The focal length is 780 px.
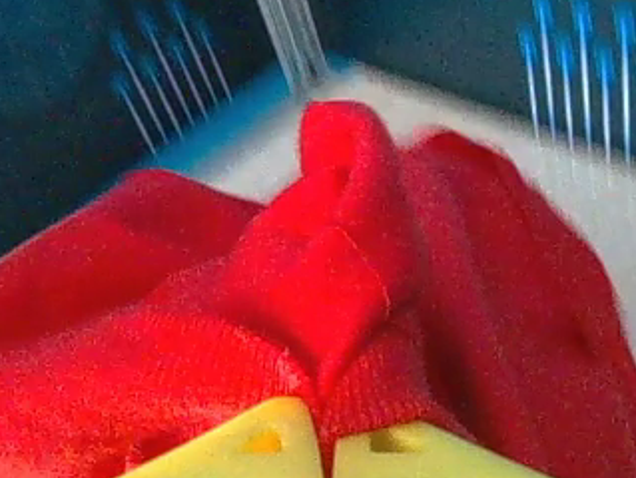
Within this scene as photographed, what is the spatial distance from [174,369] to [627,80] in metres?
0.578

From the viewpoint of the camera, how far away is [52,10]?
723mm

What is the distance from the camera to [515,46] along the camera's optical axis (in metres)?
0.666

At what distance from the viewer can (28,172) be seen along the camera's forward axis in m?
0.774

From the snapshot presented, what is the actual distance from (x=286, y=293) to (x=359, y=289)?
10 mm

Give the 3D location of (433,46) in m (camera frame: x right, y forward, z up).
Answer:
(0.113, 0.748, 0.188)

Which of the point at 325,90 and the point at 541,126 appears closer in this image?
the point at 541,126

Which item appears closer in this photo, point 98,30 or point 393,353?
point 393,353

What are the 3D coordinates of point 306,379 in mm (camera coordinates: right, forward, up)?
(-1, 90, -16)

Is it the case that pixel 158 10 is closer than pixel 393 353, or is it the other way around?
pixel 393 353

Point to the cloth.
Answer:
(178,325)

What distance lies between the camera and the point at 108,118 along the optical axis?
0.808 m

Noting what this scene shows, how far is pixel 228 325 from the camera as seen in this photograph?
101mm

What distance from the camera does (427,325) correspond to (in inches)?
4.07

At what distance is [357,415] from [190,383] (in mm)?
27

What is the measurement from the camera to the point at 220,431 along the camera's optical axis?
0.279ft

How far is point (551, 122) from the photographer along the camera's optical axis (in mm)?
691
